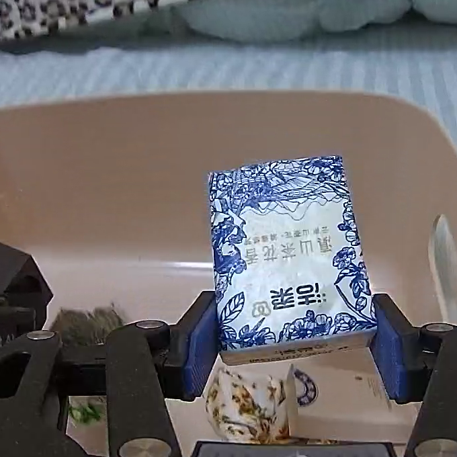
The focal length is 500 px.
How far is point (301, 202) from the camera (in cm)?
14.5
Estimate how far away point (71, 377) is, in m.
0.09
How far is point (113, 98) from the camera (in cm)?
26.6
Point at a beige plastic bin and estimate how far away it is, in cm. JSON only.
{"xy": [95, 187], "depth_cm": 29.4}
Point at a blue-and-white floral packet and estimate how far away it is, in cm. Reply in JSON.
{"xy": [289, 271], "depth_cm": 13.4}
